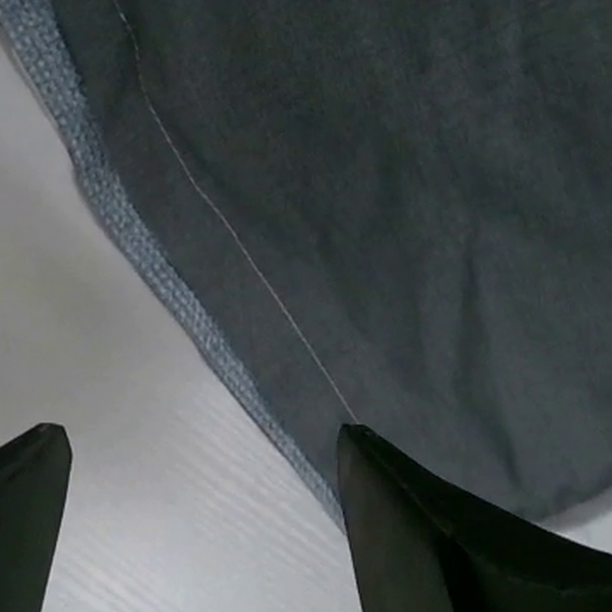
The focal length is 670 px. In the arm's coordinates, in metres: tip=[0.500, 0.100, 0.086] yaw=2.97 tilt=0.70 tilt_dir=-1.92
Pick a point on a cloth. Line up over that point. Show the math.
Cloth: pixel (459, 220)
Where the gripper would land: (176, 374)
Offset right in the picture ≈ 0.084 m
Offset up in the picture ≈ 0.047 m
Picture right, in the arm's axes = (cos(yaw), sin(yaw)) = (cos(2.97), sin(2.97)) = (-0.985, 0.171)
Picture up, in the arm's axes = (-sin(yaw), cos(yaw)) = (-0.171, -0.985)
Move = offset right × picture right + offset up × picture up = 0.084 × (-0.985, 0.171) + 0.047 × (-0.171, -0.985) = (-0.091, -0.032) m
Goal = tip + move = (0.500, 0.100) + (-0.091, -0.032) = (0.409, 0.068) m
Length of the move = √((-0.091)² + (-0.032)²) = 0.096 m
Lined up before the move (within 0.02 m)? 0.096 ≥ 0.02, so no
